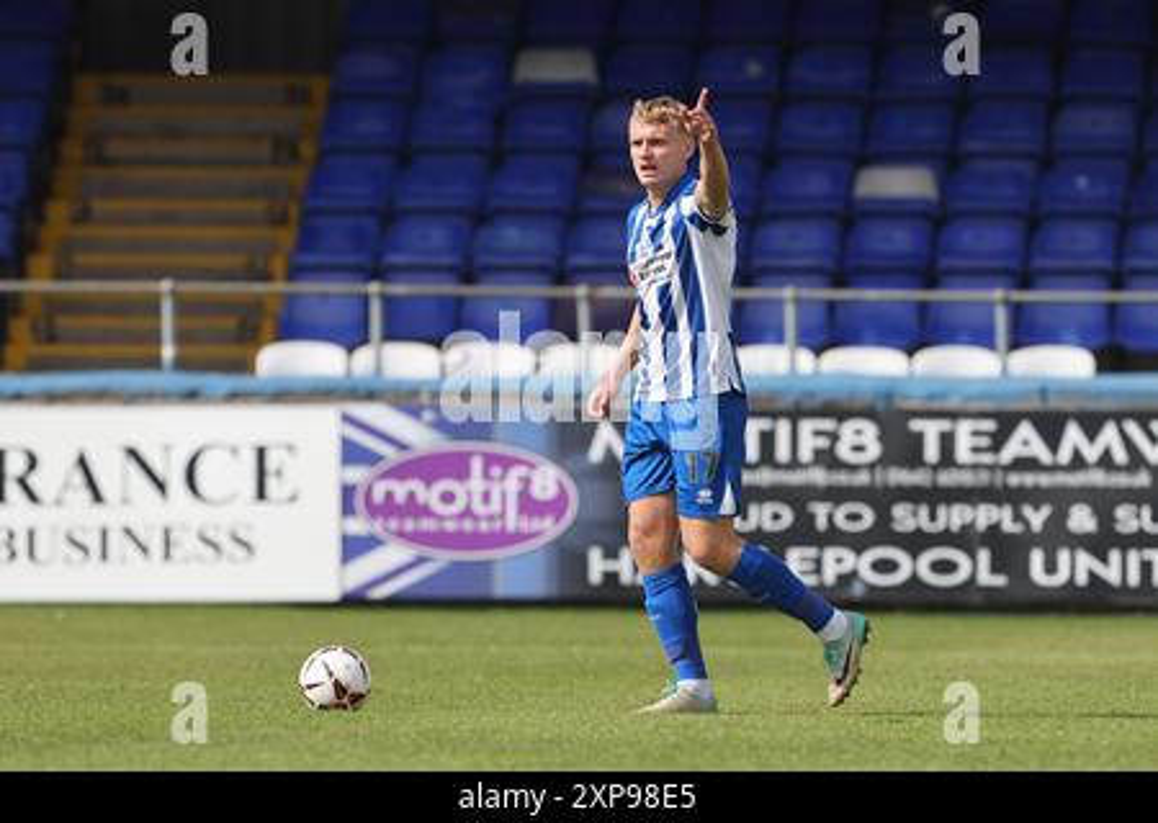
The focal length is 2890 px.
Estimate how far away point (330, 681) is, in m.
10.27
